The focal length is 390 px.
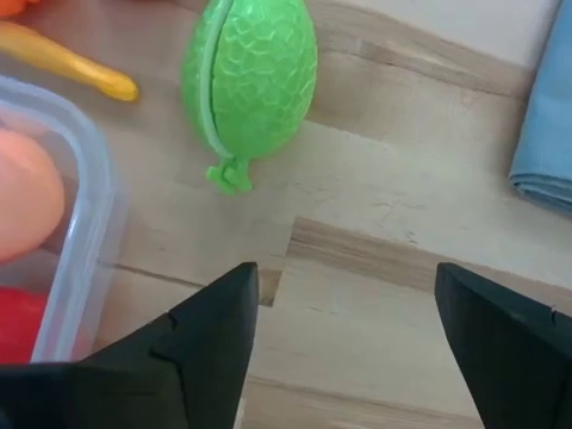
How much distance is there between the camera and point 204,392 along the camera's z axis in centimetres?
6.8

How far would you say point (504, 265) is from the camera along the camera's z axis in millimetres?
180

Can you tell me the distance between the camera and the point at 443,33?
0.181 m

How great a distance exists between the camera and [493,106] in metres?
0.180

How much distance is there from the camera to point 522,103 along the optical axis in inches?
7.10

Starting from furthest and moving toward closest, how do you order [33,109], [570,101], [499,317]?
[570,101], [33,109], [499,317]

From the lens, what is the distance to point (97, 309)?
0.181 metres

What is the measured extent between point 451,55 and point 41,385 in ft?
0.653

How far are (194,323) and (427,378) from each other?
0.150m

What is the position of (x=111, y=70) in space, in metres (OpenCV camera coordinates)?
(-0.074, -0.062, 0.173)

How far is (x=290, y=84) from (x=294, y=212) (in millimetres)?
61

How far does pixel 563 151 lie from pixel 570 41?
0.056 metres

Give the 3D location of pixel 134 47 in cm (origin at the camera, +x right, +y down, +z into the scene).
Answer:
(-6.8, -7.6, 18.2)

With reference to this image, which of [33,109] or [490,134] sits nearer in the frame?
[33,109]

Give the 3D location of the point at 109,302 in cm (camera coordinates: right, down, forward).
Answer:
(-7.8, 3.9, 18.2)

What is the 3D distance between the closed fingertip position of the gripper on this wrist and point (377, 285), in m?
0.078

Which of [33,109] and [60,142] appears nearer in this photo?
[33,109]

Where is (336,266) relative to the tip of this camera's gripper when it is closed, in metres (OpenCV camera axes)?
(0.003, 0.006, 0.073)

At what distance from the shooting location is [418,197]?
0.181m

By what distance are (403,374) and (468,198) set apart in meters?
0.090

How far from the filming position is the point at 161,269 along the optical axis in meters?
0.181

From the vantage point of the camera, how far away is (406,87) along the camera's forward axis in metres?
0.181

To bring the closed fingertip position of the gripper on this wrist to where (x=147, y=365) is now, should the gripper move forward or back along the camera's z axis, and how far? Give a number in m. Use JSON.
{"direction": "back", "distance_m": 0.051}

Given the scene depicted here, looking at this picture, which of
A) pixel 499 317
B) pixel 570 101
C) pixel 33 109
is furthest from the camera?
pixel 570 101

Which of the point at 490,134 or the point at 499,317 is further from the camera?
the point at 490,134

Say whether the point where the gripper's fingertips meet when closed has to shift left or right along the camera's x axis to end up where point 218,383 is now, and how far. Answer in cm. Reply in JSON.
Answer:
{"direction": "left", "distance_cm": 3.3}

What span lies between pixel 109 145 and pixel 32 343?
0.086 meters
